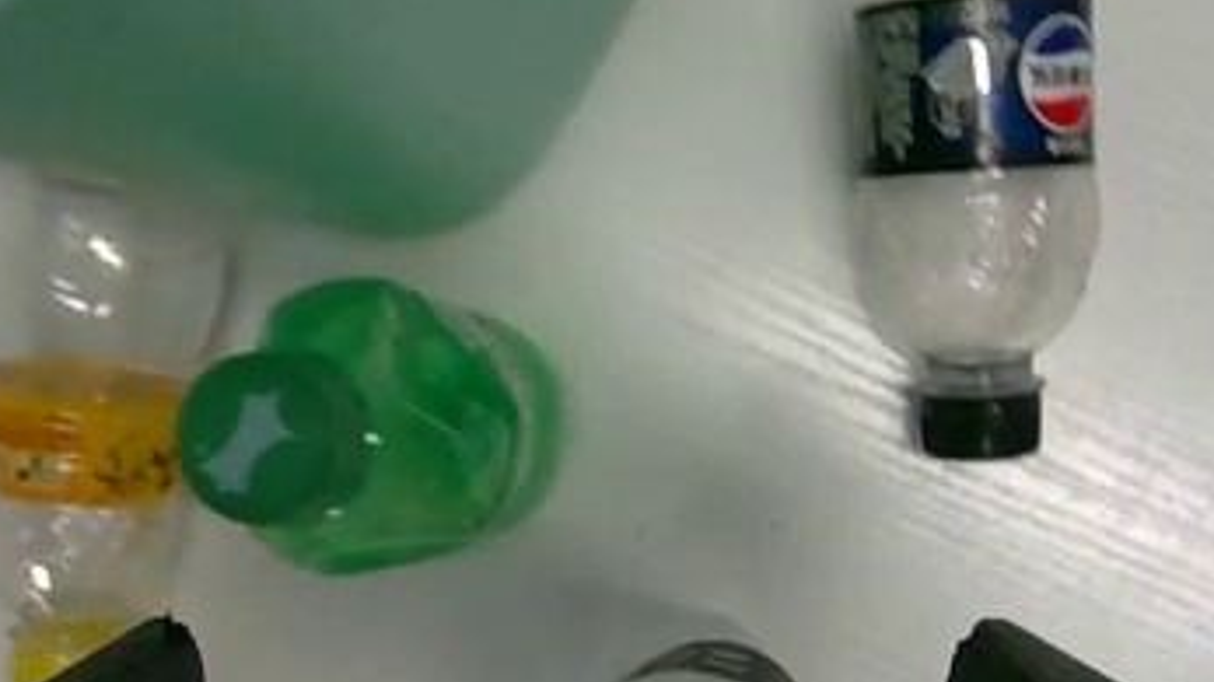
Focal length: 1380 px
On a centred gripper, which side is a bumper pad against the green bottle near 383,431 least needed, left or right?
(A) left
(B) right
-> (B) right
Would the centre of the photo get closer to the green bottle near 383,431 if the green bottle near 383,431 were nudged slightly rightward?
(A) no
(B) yes
-> (B) yes
